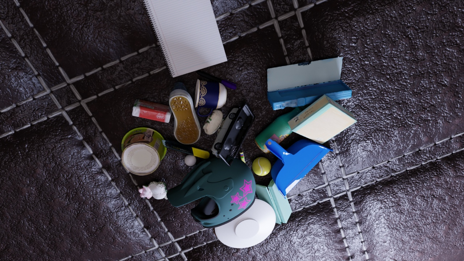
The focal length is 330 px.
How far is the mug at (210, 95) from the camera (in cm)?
101.5
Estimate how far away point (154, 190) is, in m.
1.155
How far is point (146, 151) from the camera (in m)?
1.024
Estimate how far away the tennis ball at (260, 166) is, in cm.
115.6
